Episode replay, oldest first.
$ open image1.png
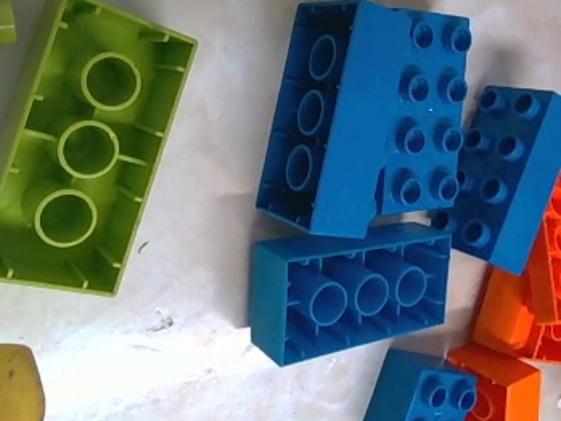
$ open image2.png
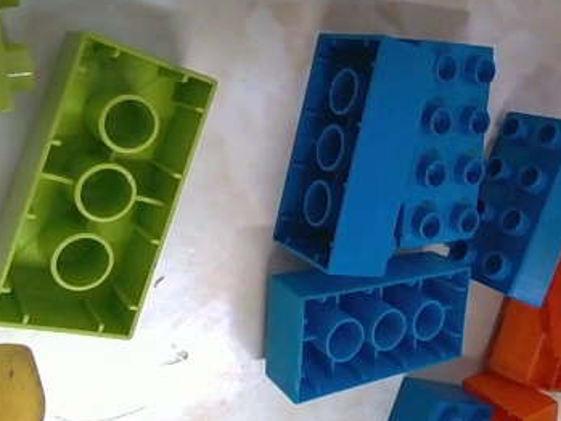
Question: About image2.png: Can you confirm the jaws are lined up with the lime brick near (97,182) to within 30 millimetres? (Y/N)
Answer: N.

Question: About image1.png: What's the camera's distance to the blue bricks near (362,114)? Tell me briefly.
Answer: Its depth is about 172 millimetres.

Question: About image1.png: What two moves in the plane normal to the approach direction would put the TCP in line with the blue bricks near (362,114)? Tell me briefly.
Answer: About 2 millimetres right and 6 millimetres up.

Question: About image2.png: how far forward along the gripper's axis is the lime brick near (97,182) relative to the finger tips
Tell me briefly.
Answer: 56 millimetres forward.

